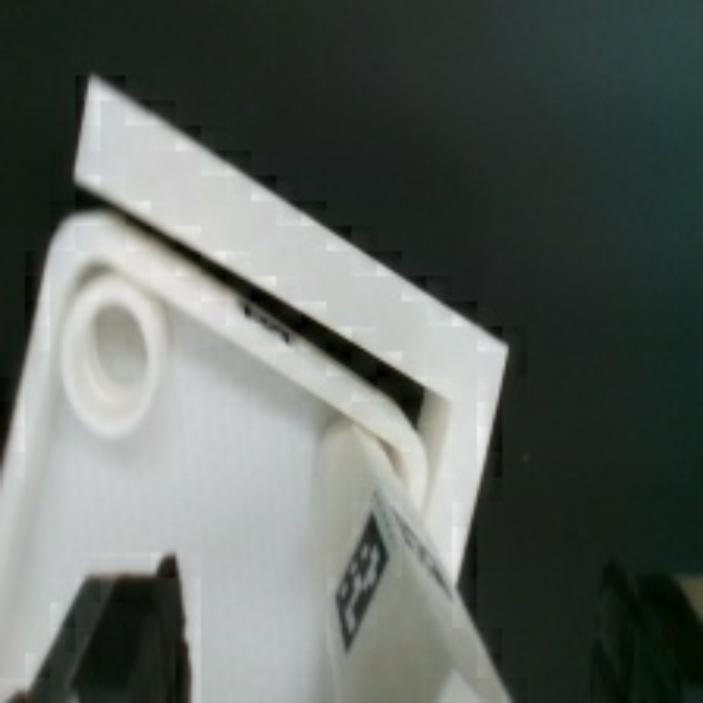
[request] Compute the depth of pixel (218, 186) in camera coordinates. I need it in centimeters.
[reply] The camera is 18.1 centimeters from pixel (218, 186).
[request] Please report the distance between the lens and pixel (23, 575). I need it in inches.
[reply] Its depth is about 8.0 inches.
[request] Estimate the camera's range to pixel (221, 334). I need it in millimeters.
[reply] Roughly 191 millimeters.
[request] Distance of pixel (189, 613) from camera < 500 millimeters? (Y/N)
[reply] Y
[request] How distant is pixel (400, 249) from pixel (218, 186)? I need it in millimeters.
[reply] They're about 85 millimeters apart.
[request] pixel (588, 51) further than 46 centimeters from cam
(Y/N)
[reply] N
